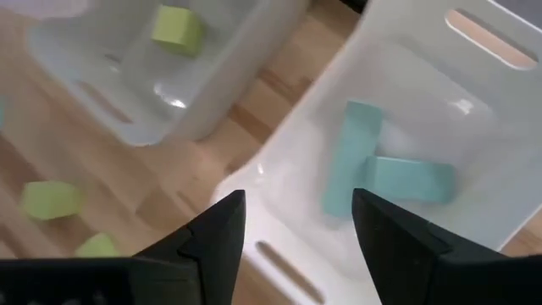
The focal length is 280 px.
Prompt: Would 'it's to the left of the yellow-green cube at [178, 33]' be a correct hint for locating the teal block at [364, 117] in this photo?
Response: no

Prompt: Which is horizontally closer to the image's right edge, the yellow-green cube at [178, 33] or the teal block at [364, 117]?
Response: the teal block

